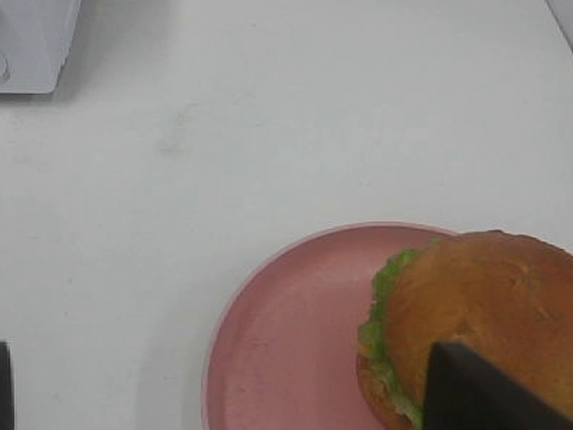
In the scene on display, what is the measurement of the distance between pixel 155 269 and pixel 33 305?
0.074m

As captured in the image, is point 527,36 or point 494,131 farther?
point 527,36

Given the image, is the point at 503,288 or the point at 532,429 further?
the point at 503,288

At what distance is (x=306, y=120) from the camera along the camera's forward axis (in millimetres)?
525

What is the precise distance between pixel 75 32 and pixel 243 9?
14.3 centimetres

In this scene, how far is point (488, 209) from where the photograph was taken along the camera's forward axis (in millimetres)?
481

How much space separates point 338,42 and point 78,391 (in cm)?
35.0

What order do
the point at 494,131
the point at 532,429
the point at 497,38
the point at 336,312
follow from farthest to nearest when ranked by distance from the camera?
the point at 497,38 → the point at 494,131 → the point at 336,312 → the point at 532,429

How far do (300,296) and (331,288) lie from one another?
0.019m

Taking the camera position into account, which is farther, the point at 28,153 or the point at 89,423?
the point at 28,153

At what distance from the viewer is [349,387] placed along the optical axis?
38.1 centimetres

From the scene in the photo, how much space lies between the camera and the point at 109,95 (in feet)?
1.739

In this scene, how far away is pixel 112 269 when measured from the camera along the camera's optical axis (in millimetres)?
427

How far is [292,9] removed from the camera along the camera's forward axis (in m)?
0.615

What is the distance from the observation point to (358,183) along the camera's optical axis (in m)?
0.488

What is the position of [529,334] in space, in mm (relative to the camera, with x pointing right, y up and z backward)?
(95, -47, -294)

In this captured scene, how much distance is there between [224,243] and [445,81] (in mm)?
232

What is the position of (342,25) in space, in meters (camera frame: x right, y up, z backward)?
(0.046, 0.158, -0.603)

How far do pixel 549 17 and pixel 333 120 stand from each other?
0.753 ft

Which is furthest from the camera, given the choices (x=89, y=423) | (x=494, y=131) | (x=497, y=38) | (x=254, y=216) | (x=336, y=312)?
(x=497, y=38)

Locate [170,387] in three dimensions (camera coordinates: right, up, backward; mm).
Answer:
(-62, -92, -381)

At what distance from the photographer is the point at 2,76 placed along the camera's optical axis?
0.489m

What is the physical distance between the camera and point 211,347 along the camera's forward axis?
371 millimetres
